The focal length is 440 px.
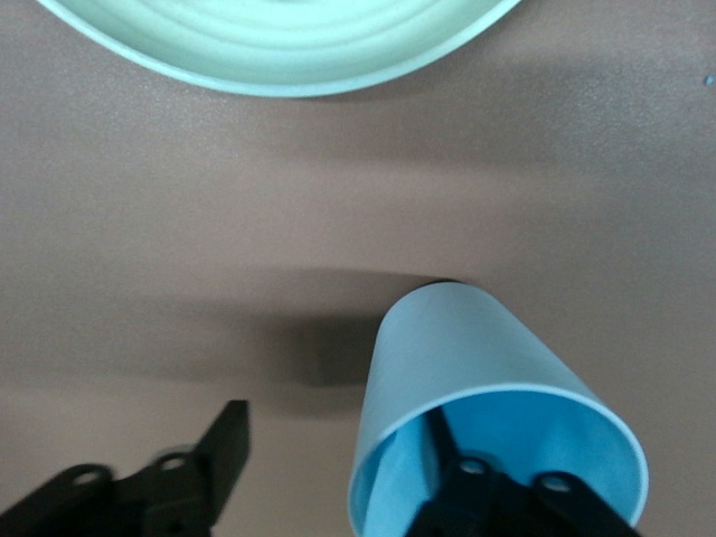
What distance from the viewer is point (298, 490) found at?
22.4cm

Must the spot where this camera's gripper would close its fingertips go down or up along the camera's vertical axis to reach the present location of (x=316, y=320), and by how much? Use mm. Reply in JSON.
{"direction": "up", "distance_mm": 42}

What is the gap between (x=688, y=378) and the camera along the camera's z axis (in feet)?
0.653

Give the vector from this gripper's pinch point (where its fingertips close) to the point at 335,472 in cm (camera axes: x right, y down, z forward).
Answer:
(-0.3, 3.9, 5.5)

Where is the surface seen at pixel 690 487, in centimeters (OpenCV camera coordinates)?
(17.3, 11.2, 22.6)

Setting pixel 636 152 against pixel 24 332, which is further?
pixel 24 332

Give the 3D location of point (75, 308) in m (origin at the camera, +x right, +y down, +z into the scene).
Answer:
(-0.121, 0.015, 0.182)

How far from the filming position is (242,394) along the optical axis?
20.0cm

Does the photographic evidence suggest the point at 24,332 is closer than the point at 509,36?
No

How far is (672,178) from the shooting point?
16.3 cm

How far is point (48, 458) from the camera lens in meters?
0.213

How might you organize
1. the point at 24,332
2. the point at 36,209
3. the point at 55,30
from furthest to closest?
the point at 24,332
the point at 36,209
the point at 55,30

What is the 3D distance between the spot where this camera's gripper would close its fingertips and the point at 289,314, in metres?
0.053

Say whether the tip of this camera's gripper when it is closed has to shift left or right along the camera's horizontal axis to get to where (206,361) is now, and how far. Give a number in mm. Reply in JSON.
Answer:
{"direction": "left", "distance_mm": 59}

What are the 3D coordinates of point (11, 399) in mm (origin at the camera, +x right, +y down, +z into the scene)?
(-162, 59, 199)

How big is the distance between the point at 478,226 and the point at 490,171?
0.021m

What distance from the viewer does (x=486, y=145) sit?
0.158 m

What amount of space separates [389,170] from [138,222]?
99 millimetres

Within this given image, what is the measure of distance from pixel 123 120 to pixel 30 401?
0.463 feet

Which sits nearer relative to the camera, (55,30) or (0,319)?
(55,30)

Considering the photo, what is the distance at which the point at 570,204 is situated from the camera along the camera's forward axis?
6.57 inches

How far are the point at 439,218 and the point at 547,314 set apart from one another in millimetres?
65

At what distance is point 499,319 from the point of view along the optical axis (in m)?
0.143

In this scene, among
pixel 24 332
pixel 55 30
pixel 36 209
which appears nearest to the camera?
pixel 55 30

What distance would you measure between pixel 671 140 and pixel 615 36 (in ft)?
0.144

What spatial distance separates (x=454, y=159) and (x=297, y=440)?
149mm

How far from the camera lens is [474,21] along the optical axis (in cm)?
12.7
